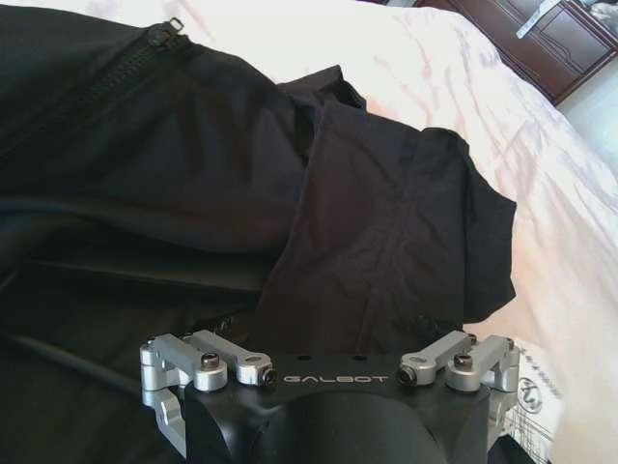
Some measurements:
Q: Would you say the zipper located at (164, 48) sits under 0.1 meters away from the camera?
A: No.
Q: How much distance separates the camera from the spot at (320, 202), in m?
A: 0.242 meters.
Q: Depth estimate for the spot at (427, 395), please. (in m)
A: 0.111 meters.
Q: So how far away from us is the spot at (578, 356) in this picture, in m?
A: 0.399 meters.
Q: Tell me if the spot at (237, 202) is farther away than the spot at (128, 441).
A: Yes.
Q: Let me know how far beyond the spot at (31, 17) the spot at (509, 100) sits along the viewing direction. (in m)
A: 0.756 meters.
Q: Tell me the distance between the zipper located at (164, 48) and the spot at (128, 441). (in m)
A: 0.199 meters.
